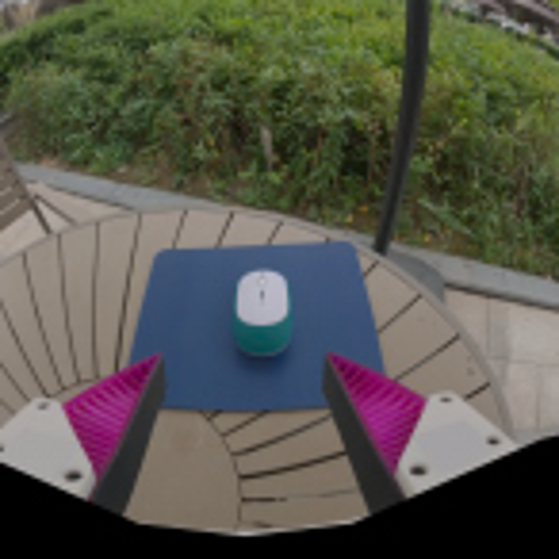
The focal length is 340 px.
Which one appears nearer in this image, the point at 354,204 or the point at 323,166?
the point at 323,166

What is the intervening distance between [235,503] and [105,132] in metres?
2.249

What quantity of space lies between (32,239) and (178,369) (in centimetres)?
170.7

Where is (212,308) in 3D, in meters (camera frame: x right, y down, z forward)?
(-0.072, 0.032, 0.362)

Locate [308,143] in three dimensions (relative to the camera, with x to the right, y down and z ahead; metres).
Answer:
(0.138, -0.601, 1.410)

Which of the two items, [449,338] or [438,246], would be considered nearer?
[449,338]

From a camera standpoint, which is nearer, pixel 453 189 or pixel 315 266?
pixel 315 266

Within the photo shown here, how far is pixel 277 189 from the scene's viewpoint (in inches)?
61.35

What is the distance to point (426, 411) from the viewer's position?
100 millimetres

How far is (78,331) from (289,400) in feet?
0.813

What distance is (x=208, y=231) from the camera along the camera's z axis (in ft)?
1.451

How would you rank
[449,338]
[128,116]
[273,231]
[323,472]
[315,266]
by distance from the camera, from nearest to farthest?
[323,472]
[449,338]
[315,266]
[273,231]
[128,116]

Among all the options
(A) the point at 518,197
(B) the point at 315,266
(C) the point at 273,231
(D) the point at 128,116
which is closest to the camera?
(B) the point at 315,266

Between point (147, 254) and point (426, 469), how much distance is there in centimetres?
41.1

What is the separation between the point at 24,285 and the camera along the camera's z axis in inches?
14.70

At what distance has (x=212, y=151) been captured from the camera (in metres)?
1.568

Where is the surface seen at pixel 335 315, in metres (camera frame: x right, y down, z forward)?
(0.060, 0.040, 0.356)

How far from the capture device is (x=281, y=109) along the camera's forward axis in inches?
54.37

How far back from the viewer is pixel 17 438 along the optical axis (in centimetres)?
6.8

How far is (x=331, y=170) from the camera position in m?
1.424

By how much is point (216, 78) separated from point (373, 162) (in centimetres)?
88.6

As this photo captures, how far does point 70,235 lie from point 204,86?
136.8 centimetres

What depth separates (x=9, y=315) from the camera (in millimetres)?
340
